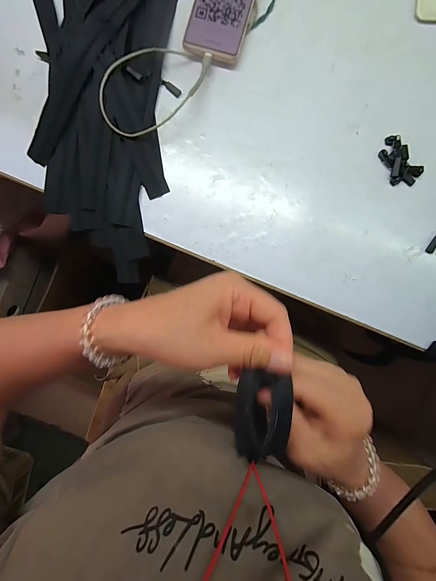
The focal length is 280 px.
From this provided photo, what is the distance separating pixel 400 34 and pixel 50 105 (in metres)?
0.469

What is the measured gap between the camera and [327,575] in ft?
0.645

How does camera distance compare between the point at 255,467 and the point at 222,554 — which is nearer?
the point at 222,554

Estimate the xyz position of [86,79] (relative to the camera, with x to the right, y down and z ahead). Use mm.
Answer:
(-169, -271, 356)

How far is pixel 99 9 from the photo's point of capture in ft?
1.173

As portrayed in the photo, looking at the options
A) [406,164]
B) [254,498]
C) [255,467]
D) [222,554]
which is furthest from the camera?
[406,164]

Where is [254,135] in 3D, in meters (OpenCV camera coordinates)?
(0.050, -0.209, 0.375)

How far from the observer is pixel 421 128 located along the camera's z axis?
1.171ft

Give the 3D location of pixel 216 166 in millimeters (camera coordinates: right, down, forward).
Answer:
(-2, -170, 379)

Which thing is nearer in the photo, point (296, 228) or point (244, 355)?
point (244, 355)

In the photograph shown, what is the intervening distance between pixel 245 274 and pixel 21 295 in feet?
2.306

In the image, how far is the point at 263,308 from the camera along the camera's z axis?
19.6 cm

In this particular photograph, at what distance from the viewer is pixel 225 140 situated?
14.82 inches

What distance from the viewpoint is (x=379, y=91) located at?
36.5 centimetres

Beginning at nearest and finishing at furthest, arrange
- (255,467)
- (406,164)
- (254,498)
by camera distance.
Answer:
1. (254,498)
2. (255,467)
3. (406,164)

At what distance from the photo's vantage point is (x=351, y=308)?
0.368 metres

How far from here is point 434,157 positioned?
0.359 meters

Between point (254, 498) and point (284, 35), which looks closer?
point (254, 498)

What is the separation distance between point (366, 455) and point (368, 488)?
0.025 m

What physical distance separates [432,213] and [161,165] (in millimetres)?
366

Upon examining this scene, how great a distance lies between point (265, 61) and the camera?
379 millimetres

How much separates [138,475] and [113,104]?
1.364ft

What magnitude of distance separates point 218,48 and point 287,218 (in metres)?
0.240
